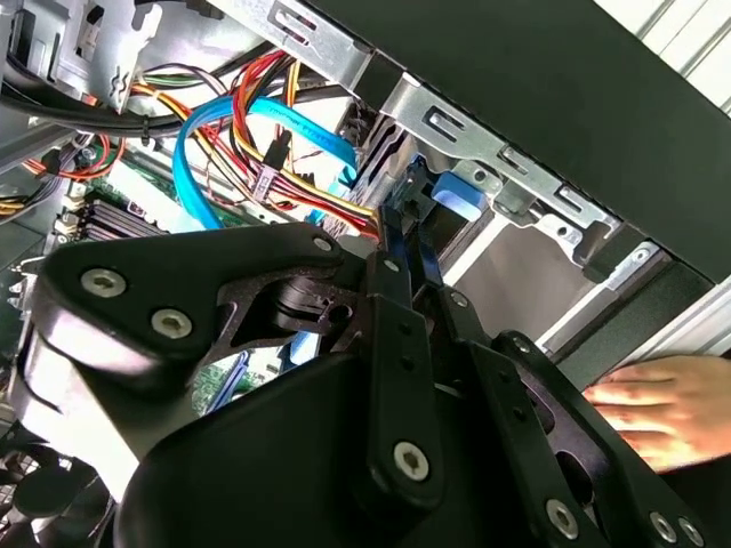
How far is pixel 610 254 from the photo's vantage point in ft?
0.47

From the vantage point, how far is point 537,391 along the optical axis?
110mm

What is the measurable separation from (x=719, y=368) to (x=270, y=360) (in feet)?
1.24

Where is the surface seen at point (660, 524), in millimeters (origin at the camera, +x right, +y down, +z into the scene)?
(53, 45, 79)

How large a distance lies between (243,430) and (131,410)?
0.059 feet

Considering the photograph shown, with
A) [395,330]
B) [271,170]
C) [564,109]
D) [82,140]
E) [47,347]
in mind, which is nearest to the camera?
[47,347]

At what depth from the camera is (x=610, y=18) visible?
4.17 inches

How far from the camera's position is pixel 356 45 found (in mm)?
113

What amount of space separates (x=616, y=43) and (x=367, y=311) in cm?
8.9

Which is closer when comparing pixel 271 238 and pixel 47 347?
pixel 47 347

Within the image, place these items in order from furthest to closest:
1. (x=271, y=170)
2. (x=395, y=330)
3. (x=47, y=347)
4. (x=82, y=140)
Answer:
(x=82, y=140) > (x=271, y=170) > (x=395, y=330) > (x=47, y=347)

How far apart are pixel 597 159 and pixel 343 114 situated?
18.3cm

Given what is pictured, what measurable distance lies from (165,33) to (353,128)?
123mm

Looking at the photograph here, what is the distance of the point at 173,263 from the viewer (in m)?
0.08

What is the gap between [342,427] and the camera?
0.07m

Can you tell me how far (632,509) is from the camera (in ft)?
0.27

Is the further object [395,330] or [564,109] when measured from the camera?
[564,109]

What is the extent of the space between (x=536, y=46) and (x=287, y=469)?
0.11 meters

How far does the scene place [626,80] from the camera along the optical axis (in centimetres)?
11.3

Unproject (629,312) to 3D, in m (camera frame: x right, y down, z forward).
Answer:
(0.089, 0.013, 0.150)

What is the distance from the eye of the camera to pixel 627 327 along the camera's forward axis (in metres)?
0.15

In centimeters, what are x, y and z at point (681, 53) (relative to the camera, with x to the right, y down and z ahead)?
(18.9, -13.1, 26.6)
